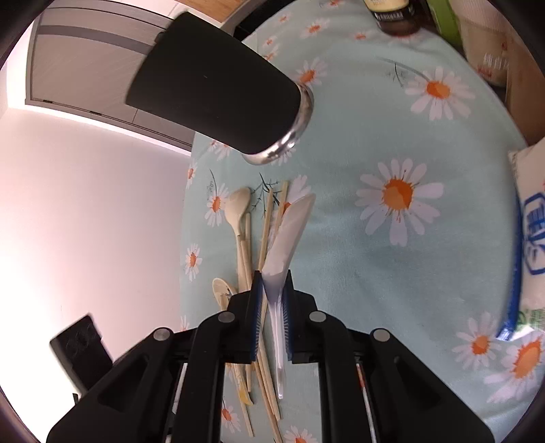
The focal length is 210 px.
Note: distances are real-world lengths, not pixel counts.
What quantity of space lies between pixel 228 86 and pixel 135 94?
0.080 meters

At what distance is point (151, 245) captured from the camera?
1.265 metres

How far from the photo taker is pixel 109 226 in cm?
106.5

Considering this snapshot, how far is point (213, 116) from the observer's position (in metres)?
0.162

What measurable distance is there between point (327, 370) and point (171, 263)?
149.6cm

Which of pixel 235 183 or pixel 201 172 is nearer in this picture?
pixel 235 183

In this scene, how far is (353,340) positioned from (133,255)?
144.1 cm

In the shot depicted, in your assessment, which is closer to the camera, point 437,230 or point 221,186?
point 437,230

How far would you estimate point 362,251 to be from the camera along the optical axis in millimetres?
132

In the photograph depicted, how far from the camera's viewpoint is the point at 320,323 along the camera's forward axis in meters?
0.076

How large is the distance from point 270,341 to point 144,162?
1.586 m

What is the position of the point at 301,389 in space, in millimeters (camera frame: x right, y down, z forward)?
(27, 140, 137)

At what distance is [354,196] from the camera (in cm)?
14.4

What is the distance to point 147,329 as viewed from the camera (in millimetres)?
1109

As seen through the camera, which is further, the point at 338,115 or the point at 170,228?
the point at 170,228

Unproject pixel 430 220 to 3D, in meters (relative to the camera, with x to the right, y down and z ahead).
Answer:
(0.098, -0.003, 0.101)

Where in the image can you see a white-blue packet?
(531, 238)

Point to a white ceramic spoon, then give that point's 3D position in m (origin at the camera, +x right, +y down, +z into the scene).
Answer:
[290,232], at (0.011, 0.004, 0.123)

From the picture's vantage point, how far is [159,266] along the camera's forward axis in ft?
4.183
